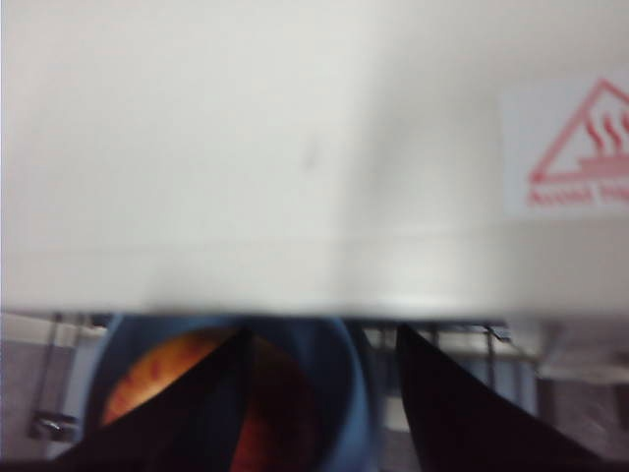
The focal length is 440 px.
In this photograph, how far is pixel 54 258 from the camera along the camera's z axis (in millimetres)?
96

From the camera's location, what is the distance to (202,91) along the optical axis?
0.309ft

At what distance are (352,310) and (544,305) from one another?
0.084 ft

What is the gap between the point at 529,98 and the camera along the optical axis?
0.065 metres

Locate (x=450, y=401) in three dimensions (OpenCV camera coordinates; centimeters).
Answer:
(2.4, 3.1, 8.2)

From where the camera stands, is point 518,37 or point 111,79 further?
point 111,79

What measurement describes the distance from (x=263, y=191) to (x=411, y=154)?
1.04 inches

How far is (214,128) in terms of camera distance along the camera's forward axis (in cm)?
8.9

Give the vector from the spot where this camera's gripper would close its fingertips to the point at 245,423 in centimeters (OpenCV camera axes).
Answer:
(-2.3, 2.5, 0.5)

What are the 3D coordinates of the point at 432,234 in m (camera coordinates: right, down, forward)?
(0.016, 0.000, 0.064)

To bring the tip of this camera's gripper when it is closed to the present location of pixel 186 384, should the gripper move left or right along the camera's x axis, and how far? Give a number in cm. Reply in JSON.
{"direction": "left", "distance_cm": 2.8}

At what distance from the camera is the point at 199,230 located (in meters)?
0.082

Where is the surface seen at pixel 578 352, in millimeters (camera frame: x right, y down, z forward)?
(59, 27, 103)

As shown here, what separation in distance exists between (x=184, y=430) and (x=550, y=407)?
8.19 inches

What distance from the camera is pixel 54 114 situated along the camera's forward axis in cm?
11.4

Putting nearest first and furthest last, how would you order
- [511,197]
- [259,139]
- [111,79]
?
[511,197] < [259,139] < [111,79]

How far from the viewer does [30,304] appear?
0.313 ft

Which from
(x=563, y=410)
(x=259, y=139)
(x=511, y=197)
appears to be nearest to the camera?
(x=511, y=197)

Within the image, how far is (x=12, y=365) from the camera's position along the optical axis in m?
0.384

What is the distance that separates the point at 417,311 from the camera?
0.207ft

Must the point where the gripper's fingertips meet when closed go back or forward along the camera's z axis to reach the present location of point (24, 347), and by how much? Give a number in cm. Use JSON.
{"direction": "forward", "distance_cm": 26.3}

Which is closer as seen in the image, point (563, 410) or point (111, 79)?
point (111, 79)

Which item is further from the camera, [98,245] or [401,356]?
[401,356]

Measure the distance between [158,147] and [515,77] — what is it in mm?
69

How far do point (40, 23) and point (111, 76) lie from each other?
5.1 centimetres

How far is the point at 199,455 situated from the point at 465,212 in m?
0.067

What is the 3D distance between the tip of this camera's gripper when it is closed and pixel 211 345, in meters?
0.036
